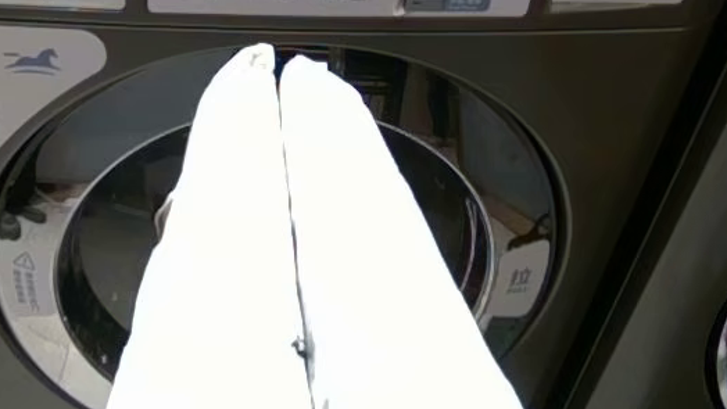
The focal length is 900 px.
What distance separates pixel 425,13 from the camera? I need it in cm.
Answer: 68.4
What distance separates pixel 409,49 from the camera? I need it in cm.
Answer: 70.6
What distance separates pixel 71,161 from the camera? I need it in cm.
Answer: 74.7
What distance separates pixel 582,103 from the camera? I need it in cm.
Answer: 78.1
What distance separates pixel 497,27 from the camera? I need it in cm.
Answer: 70.8
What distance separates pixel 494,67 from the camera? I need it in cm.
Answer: 73.5
